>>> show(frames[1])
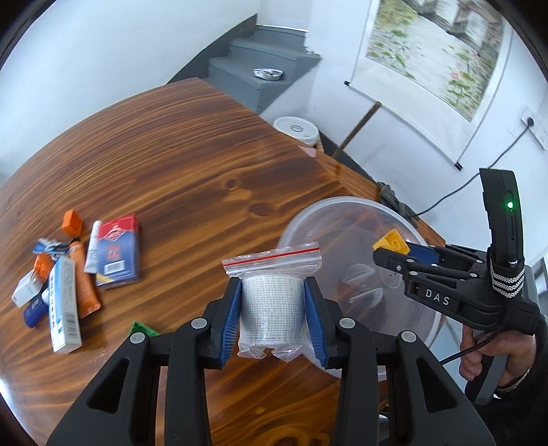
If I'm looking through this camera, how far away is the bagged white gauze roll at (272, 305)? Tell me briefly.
That's 0.10 m.
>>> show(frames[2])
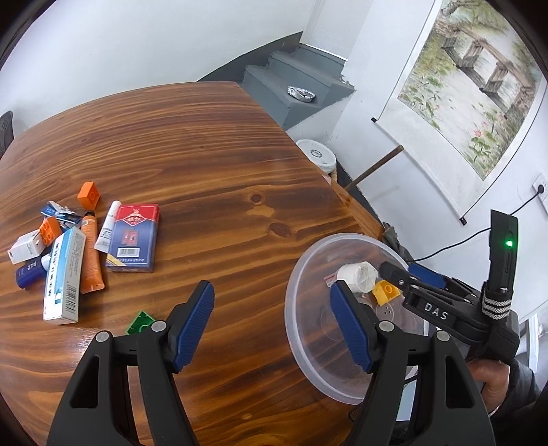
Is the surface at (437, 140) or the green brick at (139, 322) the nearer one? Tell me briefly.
I'd say the green brick at (139, 322).
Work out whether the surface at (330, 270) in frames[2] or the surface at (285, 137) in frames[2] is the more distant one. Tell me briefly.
The surface at (285, 137) in frames[2] is farther.
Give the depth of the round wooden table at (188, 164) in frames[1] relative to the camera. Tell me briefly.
Roughly 0.40 m.
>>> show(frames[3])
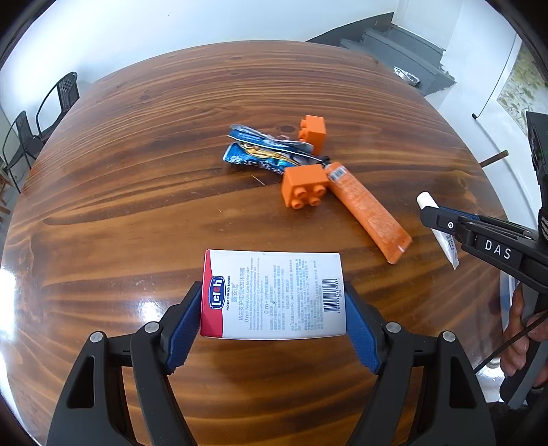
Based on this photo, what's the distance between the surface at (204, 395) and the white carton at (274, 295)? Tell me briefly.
Around 0.10 m.
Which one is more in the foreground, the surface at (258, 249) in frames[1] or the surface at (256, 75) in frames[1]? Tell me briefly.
The surface at (258, 249) in frames[1], it seems.
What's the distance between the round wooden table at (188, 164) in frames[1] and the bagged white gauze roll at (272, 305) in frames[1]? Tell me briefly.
Around 0.39 m.
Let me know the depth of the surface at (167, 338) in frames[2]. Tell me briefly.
0.07 m.
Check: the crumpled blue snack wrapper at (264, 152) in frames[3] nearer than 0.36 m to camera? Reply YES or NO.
YES
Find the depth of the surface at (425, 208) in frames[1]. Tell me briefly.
Maybe 1.13 m.
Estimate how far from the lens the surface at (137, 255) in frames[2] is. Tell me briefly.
The depth is 0.20 m.
